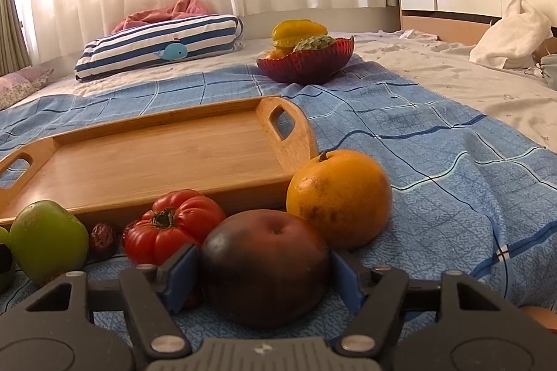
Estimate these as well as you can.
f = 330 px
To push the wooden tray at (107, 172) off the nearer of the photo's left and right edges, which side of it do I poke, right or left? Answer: right
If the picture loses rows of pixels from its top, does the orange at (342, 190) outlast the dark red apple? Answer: no
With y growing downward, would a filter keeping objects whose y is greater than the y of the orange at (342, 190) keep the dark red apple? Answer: yes
